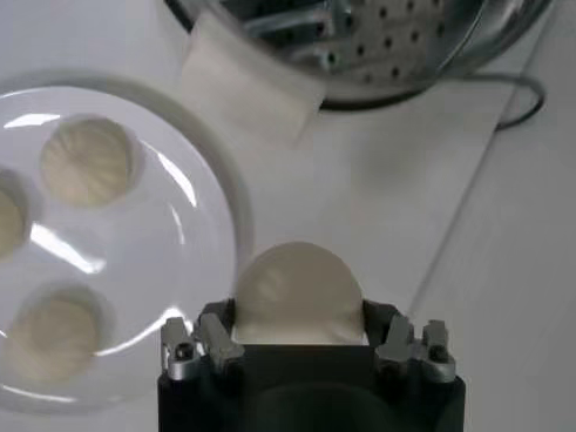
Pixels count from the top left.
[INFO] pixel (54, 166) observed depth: 341 millimetres
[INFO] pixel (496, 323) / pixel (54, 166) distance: 545 millimetres
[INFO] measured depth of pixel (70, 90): 355 millimetres
